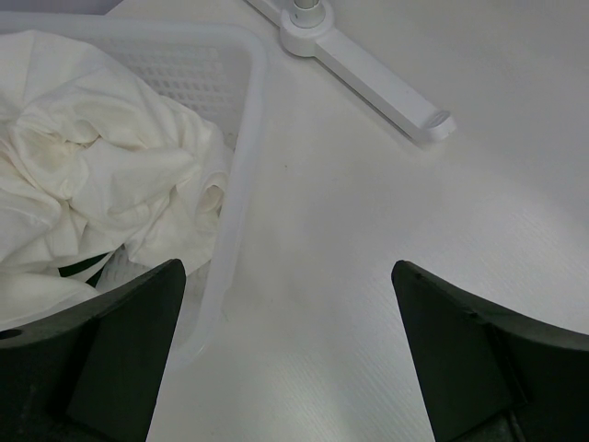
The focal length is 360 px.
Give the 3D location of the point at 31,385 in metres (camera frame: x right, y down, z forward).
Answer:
(-0.046, 0.028, 0.062)

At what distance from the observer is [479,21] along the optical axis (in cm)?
36.6

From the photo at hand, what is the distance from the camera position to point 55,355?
0.224ft

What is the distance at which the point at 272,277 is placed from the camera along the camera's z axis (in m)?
0.339

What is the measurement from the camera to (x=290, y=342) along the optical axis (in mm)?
324

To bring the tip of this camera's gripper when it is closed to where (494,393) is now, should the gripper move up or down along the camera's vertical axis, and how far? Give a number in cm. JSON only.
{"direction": "down", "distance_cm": 1.7}

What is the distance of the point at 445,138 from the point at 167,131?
26.1 cm

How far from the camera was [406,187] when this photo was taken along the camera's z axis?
34.0cm

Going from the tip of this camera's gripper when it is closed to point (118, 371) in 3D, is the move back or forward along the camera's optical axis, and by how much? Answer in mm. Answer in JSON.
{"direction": "back", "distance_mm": 57}

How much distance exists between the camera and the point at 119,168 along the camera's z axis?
0.905 feet

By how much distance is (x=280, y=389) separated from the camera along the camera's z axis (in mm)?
317

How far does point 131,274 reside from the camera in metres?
0.353

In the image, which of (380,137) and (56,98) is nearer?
(56,98)

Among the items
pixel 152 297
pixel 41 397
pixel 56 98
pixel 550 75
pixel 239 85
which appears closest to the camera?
pixel 41 397

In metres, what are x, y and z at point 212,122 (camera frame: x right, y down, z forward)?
(-0.086, -0.104, 0.367)

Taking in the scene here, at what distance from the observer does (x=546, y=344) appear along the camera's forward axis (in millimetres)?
64

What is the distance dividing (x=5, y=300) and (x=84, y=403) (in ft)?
0.857

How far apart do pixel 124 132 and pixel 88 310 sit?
0.804 ft

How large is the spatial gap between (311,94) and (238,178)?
6.58 inches

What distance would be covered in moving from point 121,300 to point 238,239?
0.157 meters

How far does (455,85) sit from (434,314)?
318mm

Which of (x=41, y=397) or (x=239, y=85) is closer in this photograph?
(x=41, y=397)

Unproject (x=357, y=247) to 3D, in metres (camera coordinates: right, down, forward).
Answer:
(0.057, 0.021, 0.334)

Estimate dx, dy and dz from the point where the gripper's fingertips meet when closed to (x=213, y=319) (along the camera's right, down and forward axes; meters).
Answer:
(-0.053, 0.044, 0.090)

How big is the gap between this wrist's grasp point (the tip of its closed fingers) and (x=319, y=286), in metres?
0.187

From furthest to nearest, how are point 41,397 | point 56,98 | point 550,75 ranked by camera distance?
1. point 550,75
2. point 56,98
3. point 41,397

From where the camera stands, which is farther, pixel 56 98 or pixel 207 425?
pixel 207 425
